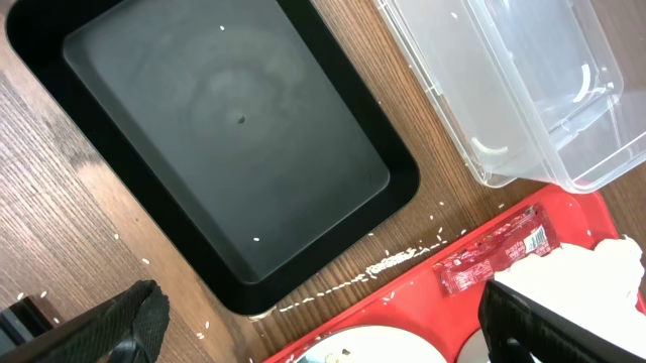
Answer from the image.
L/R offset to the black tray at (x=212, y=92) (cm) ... left 9
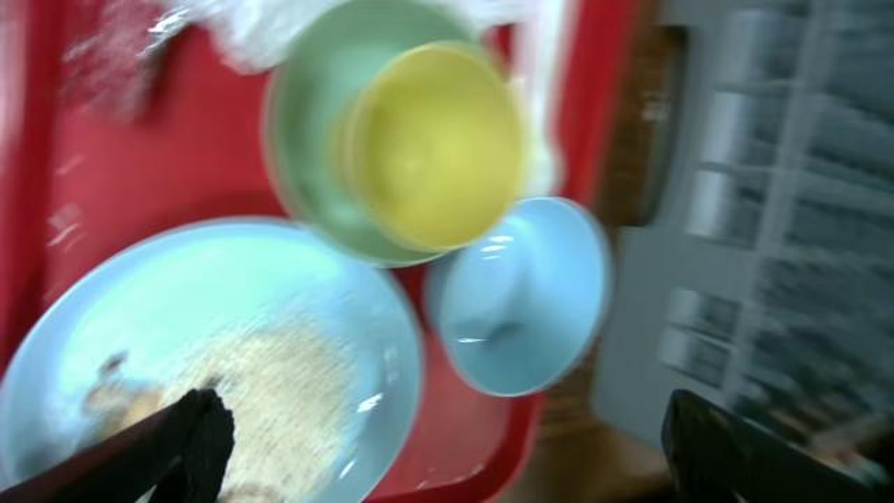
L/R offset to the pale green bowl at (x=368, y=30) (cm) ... left 4
